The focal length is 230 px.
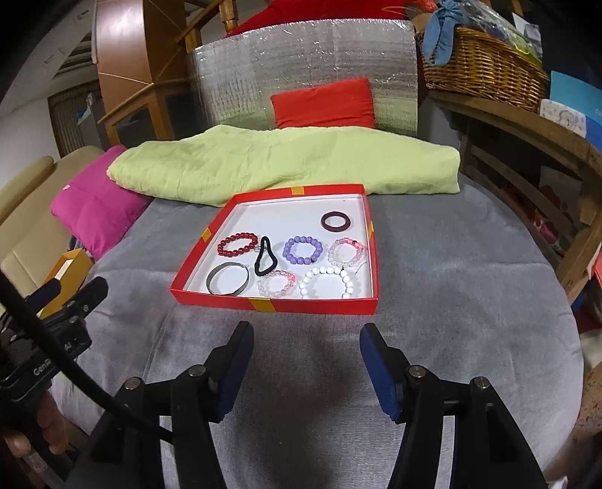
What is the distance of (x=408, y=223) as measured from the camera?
0.365 meters

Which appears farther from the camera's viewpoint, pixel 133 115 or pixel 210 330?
pixel 133 115

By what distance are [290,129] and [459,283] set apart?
2.220 feet

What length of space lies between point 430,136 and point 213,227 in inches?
39.39

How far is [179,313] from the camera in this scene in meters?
0.282

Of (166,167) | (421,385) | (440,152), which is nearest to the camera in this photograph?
(421,385)

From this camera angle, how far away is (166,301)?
0.304m

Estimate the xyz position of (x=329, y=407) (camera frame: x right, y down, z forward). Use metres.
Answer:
(0.022, 0.129, 0.181)

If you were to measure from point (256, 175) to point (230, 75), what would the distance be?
29.56 inches

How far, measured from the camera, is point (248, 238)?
0.373 meters

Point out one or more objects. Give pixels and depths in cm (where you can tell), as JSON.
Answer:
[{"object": "red tray", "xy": [278, 302], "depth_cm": 24.9}, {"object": "black hair tie", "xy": [265, 256]}, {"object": "grey cover", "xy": [432, 300], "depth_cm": 24.9}]

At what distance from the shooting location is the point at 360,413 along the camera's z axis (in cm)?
17.2

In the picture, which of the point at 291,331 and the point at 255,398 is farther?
the point at 291,331

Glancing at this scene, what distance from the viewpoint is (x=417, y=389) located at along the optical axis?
66 mm

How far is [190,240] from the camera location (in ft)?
1.358

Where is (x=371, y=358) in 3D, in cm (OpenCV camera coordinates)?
(3.1, 4.3, 9.8)

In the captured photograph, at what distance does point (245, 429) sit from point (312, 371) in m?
0.089

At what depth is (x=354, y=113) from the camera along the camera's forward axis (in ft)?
2.417
